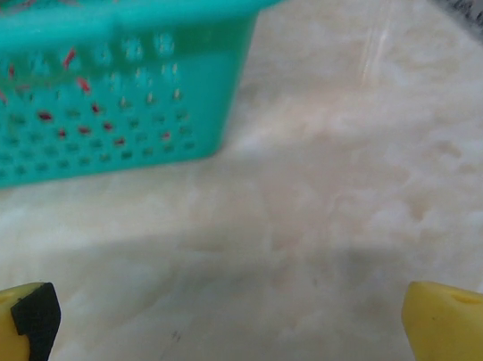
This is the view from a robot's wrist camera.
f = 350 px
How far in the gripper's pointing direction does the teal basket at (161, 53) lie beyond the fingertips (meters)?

~0.055m

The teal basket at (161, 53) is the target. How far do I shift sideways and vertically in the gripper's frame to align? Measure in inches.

left 0.9in / up 2.2in

